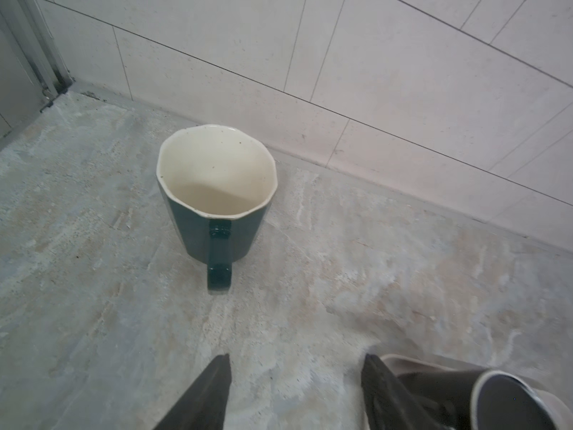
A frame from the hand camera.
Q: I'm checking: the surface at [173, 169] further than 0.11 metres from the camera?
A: yes
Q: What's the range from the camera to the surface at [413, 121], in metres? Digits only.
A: 0.330
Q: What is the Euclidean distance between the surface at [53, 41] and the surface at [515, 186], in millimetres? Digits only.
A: 694
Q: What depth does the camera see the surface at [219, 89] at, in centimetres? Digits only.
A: 34.3
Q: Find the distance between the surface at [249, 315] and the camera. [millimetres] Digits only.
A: 238
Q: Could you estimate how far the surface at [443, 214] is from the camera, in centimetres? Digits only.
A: 39.6
